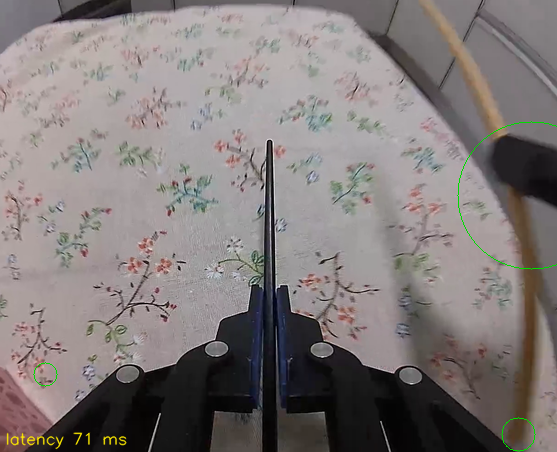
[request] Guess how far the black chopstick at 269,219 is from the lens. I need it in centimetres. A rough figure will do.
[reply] Around 18 cm.
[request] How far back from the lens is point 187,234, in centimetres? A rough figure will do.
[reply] Around 17 cm.
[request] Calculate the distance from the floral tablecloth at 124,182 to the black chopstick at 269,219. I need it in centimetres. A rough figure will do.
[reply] Around 11 cm.
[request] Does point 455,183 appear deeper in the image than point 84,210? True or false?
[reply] True.
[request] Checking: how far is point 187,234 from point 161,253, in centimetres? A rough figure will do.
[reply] Around 2 cm.
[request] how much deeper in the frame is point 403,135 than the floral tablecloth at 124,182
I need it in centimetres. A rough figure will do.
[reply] Around 5 cm.
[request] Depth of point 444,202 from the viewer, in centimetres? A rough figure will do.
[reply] Around 21 cm.
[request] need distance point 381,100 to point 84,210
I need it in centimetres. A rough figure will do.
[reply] Around 29 cm.
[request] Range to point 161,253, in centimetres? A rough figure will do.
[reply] Around 17 cm.
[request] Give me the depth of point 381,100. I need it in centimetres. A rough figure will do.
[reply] Around 26 cm.
